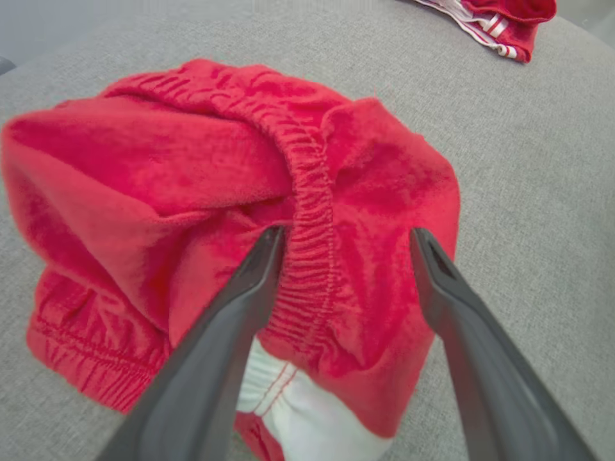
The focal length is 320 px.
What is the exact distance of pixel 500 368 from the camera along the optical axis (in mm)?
59

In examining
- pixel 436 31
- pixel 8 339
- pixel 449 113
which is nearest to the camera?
pixel 8 339

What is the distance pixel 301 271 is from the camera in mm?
105

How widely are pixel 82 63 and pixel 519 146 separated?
33.2cm

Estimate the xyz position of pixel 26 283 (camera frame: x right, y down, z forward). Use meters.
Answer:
(-0.129, 0.025, 0.149)

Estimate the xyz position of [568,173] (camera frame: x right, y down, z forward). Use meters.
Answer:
(0.199, -0.044, 0.217)

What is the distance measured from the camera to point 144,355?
5.03 inches

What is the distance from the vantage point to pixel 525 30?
26.8 cm

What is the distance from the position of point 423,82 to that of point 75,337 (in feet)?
0.880

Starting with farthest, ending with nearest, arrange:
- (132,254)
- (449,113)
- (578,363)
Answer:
(449,113)
(578,363)
(132,254)

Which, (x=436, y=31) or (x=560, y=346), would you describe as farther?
(x=436, y=31)

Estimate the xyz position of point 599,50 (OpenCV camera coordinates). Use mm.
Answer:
(335, -208, 311)

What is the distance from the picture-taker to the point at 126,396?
0.417 feet

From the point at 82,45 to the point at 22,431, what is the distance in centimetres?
26.7

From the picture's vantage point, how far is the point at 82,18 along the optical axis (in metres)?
0.475

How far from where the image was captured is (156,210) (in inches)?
4.38

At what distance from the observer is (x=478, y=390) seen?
0.195 ft

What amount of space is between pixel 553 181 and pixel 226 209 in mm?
231

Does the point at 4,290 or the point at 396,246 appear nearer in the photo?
the point at 396,246

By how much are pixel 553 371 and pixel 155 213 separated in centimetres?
20.4

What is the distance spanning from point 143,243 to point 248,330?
55 millimetres

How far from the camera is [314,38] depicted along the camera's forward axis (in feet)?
0.838

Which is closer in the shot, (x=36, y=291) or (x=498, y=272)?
(x=36, y=291)
